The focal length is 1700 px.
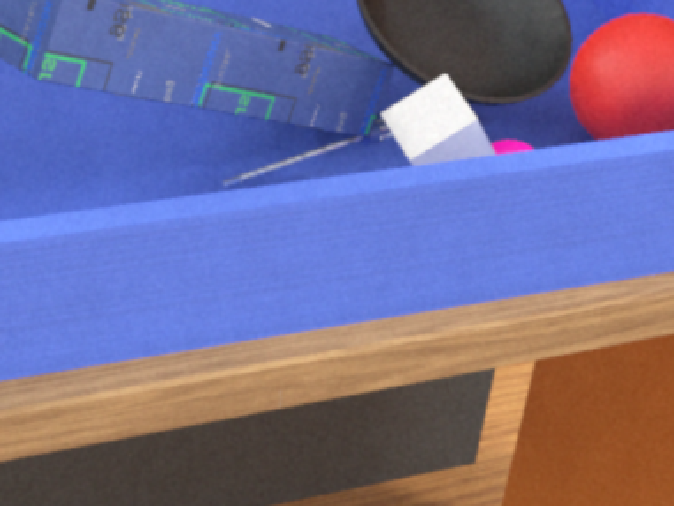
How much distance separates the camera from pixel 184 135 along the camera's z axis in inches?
34.21

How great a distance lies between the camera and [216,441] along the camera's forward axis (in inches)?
69.51

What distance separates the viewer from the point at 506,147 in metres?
0.820

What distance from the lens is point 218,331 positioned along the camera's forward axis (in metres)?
0.747

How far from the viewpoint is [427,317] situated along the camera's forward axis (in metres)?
0.781

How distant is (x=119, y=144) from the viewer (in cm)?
85.7

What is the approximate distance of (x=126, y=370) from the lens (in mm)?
733

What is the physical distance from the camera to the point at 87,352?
728mm
